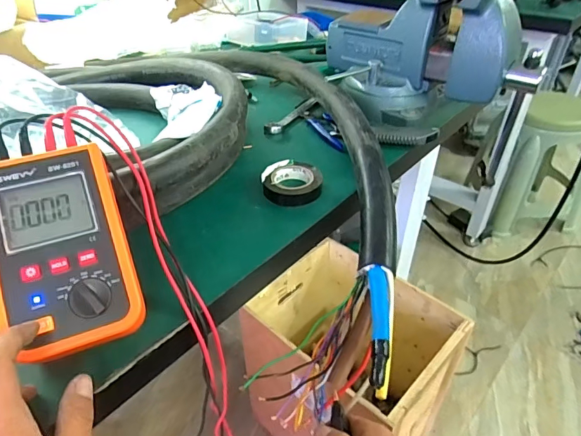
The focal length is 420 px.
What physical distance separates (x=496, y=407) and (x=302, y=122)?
1.030m

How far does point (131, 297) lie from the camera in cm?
31.7

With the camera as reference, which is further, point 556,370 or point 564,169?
point 564,169

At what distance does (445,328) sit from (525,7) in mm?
1026

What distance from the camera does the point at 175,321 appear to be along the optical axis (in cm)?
37.1

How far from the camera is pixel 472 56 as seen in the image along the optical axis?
592 millimetres

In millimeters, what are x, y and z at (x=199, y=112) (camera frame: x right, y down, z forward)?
(-118, -136, 544)

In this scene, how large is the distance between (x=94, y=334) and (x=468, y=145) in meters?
2.502

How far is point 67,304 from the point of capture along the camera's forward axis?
305 millimetres

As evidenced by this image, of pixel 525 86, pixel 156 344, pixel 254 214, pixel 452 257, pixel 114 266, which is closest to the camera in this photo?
pixel 114 266

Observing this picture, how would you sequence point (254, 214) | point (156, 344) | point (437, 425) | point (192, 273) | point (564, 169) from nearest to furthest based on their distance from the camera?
point (156, 344)
point (192, 273)
point (254, 214)
point (437, 425)
point (564, 169)

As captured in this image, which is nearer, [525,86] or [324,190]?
[324,190]

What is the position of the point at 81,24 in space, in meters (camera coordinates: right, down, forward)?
(-0.420, -0.387, 0.833)

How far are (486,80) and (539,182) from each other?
1.730m

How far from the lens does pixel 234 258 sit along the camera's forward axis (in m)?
0.441

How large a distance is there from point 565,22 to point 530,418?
1100 mm

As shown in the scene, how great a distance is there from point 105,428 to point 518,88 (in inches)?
48.93

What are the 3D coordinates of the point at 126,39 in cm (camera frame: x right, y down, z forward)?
(-34.7, -37.5, 87.9)

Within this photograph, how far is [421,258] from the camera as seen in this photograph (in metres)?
1.663

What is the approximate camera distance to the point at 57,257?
312 millimetres

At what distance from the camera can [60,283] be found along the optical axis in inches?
12.14

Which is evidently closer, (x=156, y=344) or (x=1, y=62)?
(x=156, y=344)

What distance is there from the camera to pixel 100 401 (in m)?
0.324
